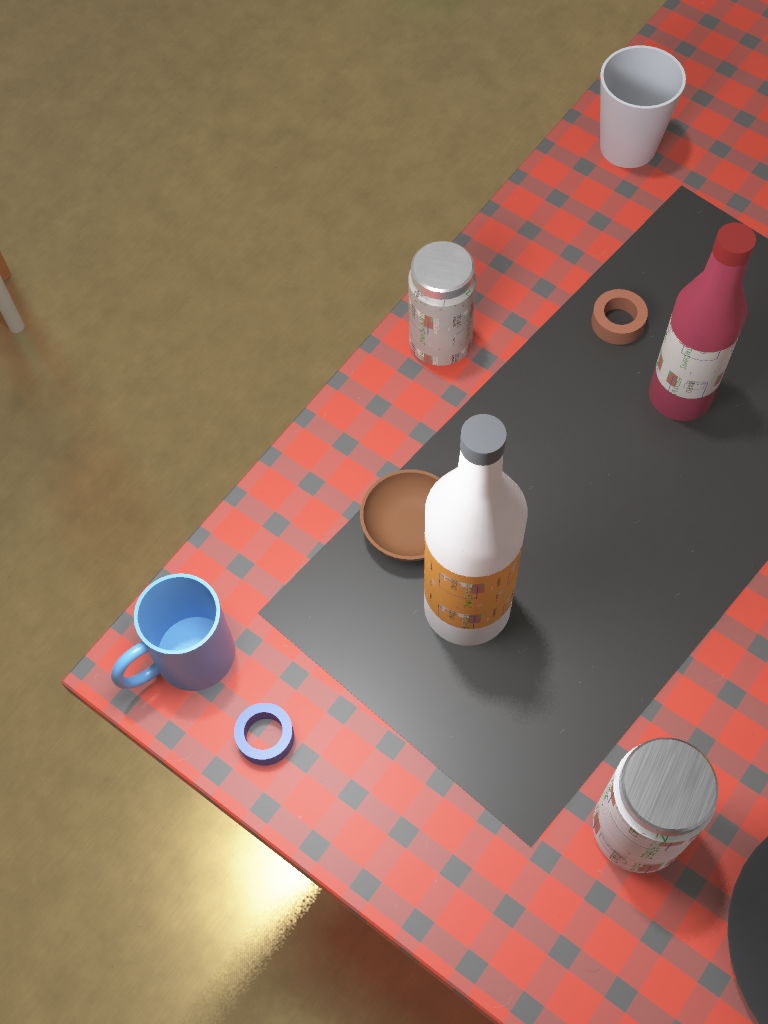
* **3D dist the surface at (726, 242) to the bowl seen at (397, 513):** 37 cm
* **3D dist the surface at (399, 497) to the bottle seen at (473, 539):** 24 cm
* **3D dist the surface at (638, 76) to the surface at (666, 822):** 78 cm
